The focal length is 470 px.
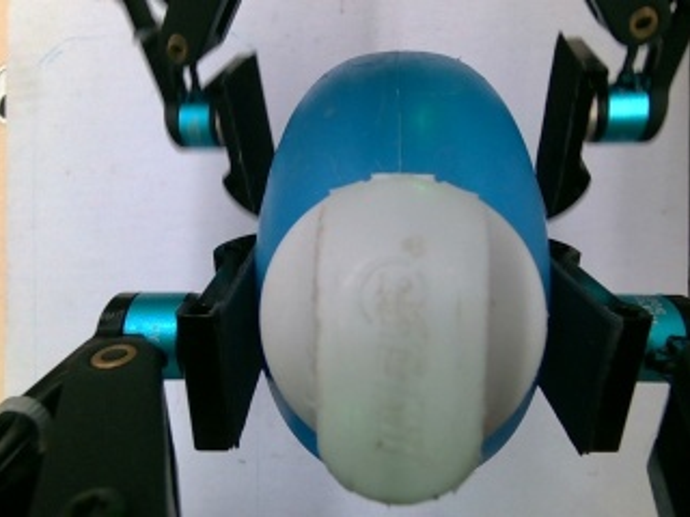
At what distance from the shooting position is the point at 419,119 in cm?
7.8

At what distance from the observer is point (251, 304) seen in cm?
9.1

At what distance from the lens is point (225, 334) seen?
0.08 metres

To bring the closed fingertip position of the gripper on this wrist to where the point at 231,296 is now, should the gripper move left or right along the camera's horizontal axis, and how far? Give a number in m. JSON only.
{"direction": "left", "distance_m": 0.031}

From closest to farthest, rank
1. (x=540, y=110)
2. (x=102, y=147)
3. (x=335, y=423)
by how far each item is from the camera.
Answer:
(x=335, y=423) < (x=540, y=110) < (x=102, y=147)

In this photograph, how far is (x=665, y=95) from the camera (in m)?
0.12

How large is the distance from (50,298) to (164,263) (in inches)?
3.83

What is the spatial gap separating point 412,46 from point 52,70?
0.28 m

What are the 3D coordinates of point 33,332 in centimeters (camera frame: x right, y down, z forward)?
(-24.3, 5.8, 36.3)

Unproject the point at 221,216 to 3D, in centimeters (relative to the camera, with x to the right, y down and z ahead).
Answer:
(-9.3, -3.1, 34.9)

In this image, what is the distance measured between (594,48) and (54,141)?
40.6 cm

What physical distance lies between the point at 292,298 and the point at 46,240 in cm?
36.8

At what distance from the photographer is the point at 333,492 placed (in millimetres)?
338

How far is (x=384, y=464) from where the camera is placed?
0.197 feet

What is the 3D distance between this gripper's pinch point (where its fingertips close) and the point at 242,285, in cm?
4.0

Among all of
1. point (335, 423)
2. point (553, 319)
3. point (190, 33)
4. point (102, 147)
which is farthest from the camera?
point (102, 147)

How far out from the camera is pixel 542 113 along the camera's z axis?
1.068 ft

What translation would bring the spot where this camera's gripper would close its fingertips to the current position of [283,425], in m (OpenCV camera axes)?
(-0.056, 0.116, 0.229)

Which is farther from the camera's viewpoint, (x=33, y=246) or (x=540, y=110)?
(x=33, y=246)

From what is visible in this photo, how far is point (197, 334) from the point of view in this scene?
2.97 inches

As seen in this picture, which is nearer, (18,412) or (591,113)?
(18,412)

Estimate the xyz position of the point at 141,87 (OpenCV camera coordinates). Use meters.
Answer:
(-0.156, -0.131, 0.356)

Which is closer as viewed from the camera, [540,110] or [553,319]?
[553,319]

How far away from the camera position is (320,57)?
342mm

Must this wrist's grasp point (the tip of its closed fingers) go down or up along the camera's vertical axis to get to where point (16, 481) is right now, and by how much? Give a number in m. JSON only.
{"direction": "down", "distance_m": 0.024}

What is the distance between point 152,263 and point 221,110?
257 mm

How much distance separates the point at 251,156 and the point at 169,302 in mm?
66
